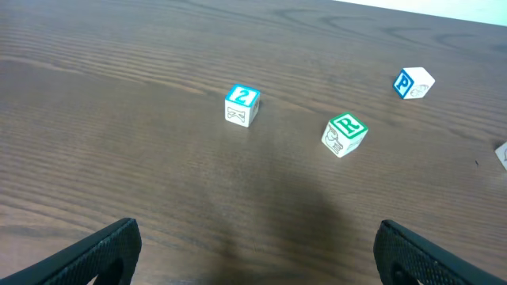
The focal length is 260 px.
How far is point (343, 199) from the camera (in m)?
0.238
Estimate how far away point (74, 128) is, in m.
0.263
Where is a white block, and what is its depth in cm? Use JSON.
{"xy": [243, 96], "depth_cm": 26.6}
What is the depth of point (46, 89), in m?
0.296
